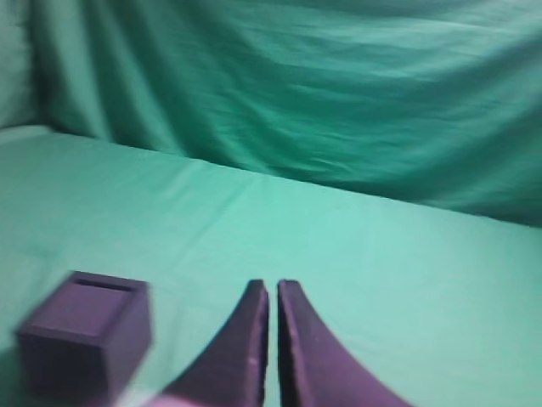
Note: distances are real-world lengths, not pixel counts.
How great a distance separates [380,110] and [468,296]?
32.1cm

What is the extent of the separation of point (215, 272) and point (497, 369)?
32.3cm

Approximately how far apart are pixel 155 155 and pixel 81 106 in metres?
0.204

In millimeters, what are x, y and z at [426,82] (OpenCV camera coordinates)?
(238, -185, 634)

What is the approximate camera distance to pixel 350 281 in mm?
524

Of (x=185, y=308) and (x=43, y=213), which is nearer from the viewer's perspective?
(x=185, y=308)

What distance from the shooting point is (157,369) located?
1.306 feet

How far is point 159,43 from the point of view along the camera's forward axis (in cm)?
78.5

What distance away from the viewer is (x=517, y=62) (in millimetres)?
578

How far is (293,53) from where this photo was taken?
2.271ft

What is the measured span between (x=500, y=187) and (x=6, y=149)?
94.1 cm

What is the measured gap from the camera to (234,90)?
76.7cm

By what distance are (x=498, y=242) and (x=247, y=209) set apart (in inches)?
14.85

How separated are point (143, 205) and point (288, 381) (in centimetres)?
63.3

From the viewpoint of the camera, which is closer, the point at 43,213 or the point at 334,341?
the point at 334,341

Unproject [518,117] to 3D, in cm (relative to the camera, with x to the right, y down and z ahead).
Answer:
(36.2, -12.6, 60.9)

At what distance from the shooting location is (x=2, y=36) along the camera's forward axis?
0.825m

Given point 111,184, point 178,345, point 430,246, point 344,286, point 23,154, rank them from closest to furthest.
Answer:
point 178,345, point 344,286, point 430,246, point 111,184, point 23,154

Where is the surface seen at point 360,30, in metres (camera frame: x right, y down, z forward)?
(0.138, -0.267, 0.636)

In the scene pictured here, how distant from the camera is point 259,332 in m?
0.088

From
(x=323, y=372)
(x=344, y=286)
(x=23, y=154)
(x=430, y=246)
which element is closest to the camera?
(x=323, y=372)

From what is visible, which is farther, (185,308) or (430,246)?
(430,246)

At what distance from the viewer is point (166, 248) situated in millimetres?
577
